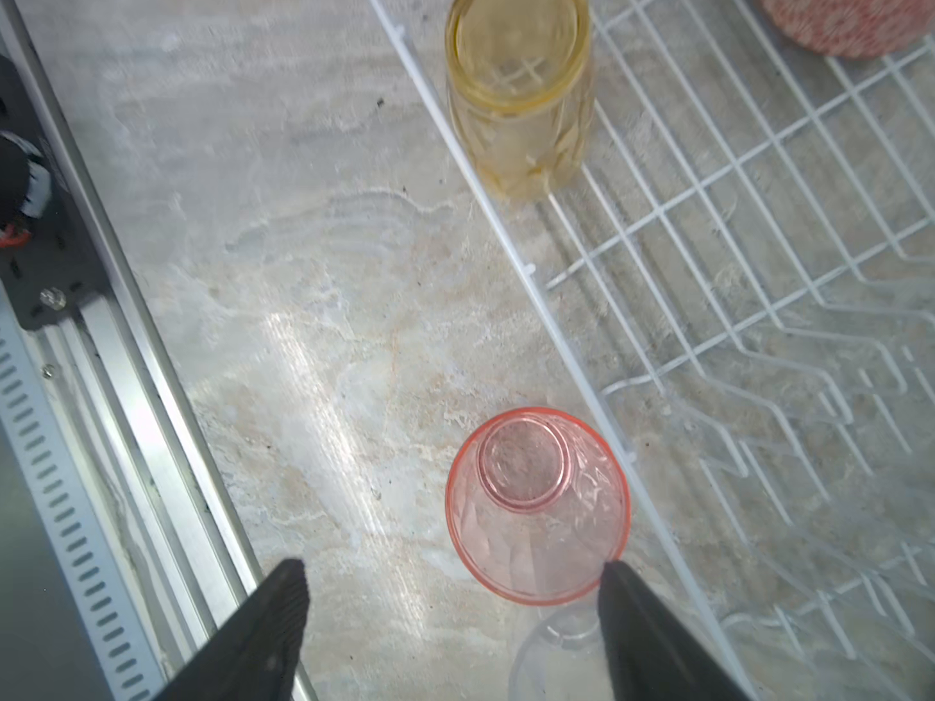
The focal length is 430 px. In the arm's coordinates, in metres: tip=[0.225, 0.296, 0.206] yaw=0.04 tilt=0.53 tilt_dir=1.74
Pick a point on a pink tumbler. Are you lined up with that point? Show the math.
Pink tumbler: pixel (854, 5)
Where the gripper would land: (470, 436)
Error right in the image ≈ 0.207 m
Error up in the image ≈ 0.220 m
Image right, in the arm's axes = (cos(yaw), sin(yaw)) = (cos(0.04), sin(0.04)) = (0.999, 0.040)
Image up, in the arm's axes = (-sin(yaw), cos(yaw)) = (-0.040, 0.999)
Move = error right × image right + error up × image up = 0.207 × (0.999, 0.040) + 0.220 × (-0.040, 0.999) = (0.198, 0.228) m
Goal = tip + move = (0.225, 0.296) + (0.198, 0.228) = (0.423, 0.524) m
Distance to move = √(0.198² + 0.228²) = 0.302 m
Lined up (within 0.02 m)? 0.302 ≥ 0.02, so no
